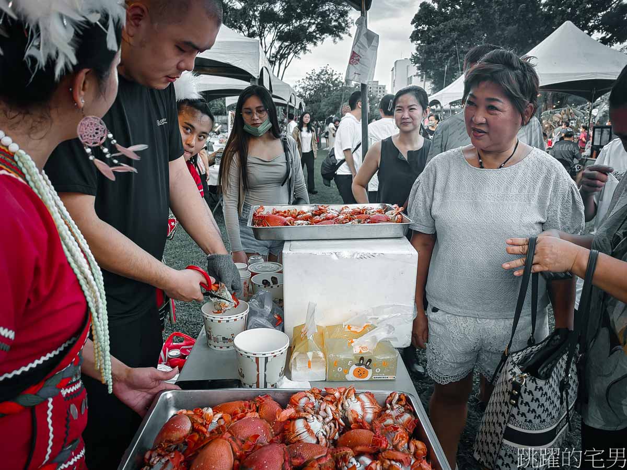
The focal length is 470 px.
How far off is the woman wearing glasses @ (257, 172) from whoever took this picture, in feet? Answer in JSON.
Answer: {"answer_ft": 7.7}
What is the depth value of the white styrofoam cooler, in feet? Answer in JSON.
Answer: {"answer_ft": 4.0}
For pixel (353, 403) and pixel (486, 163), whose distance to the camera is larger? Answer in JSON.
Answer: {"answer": "pixel (486, 163)"}
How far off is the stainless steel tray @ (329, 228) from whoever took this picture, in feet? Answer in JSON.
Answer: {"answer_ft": 4.2}
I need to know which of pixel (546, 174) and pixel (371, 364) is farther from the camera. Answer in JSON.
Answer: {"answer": "pixel (546, 174)"}
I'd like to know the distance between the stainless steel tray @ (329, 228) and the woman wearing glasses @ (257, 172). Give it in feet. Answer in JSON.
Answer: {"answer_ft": 3.8}
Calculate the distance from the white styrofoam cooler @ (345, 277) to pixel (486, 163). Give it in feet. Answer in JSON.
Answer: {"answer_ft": 1.9}
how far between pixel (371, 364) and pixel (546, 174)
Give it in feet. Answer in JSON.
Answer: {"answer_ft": 2.4}
